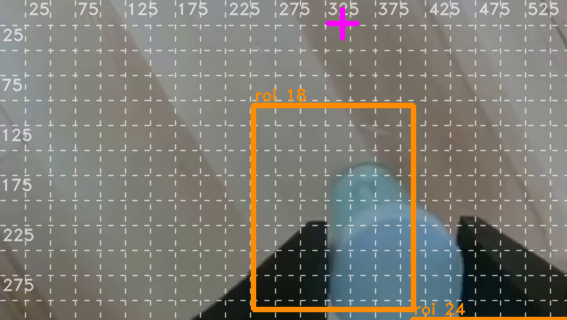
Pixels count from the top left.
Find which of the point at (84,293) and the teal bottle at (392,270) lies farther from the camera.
the point at (84,293)

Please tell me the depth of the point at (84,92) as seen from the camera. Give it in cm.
16 centimetres

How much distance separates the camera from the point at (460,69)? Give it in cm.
15 centimetres

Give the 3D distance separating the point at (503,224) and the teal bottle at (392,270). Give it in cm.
8 centimetres

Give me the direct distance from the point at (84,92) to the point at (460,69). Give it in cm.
11 centimetres

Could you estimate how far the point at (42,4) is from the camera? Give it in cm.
15 centimetres

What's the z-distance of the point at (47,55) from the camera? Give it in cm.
16 centimetres

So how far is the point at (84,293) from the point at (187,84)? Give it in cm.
7 centimetres

